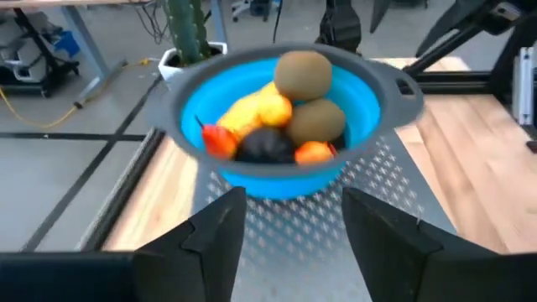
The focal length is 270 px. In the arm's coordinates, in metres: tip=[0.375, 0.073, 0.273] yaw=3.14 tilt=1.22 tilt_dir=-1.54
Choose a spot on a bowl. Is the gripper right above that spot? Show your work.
Bowl: at (221, 80)
Going straight down, the gripper lands: below the picture
Offset right in the picture ≈ -0.073 m
Offset up in the picture ≈ 0.225 m
Picture right, in the arm's axes = (cos(yaw), sin(yaw)) = (cos(3.14), sin(3.14)) = (-1.000, 0.002)
Picture up, in the arm's axes = (-sin(yaw), cos(yaw)) = (-0.002, -1.000)
Move = offset right × picture right + offset up × picture up = -0.073 × (-1.000, 0.002) + 0.225 × (-0.002, -1.000) = (0.073, -0.225) m
New position = tip + move = (0.375, 0.073) + (0.073, -0.225) = (0.448, -0.152) m
Length of the move = √(0.073² + (-0.225)²) = 0.237 m
Lined up (within 0.02 m)? 0.237 ≥ 0.02, so no
